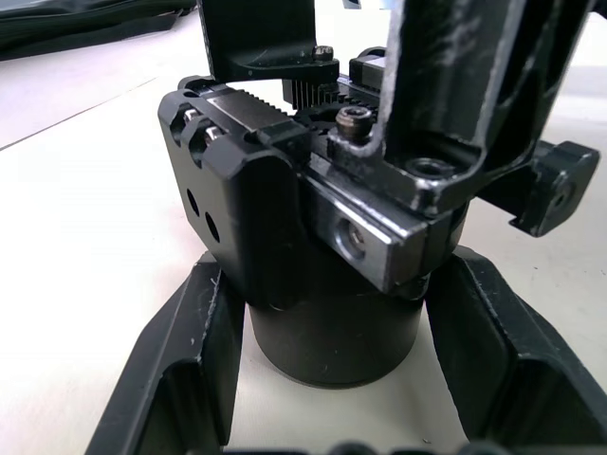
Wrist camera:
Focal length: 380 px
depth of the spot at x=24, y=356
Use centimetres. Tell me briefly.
Seen from the camera, the spot at x=24, y=356 lies at a depth of 9.9 centimetres.
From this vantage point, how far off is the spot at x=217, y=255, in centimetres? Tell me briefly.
The distance from the camera to the spot at x=217, y=255 is 7.2 centimetres.
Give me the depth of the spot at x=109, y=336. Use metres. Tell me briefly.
The distance between the lens and the spot at x=109, y=336 is 0.104 metres.
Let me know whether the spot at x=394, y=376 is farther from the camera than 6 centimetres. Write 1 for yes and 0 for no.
1
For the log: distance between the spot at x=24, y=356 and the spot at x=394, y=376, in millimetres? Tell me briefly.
The real-world distance between the spot at x=24, y=356 and the spot at x=394, y=376 is approximately 98 millimetres.
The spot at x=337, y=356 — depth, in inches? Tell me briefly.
The estimated depth of the spot at x=337, y=356 from the camera is 3.2 inches.
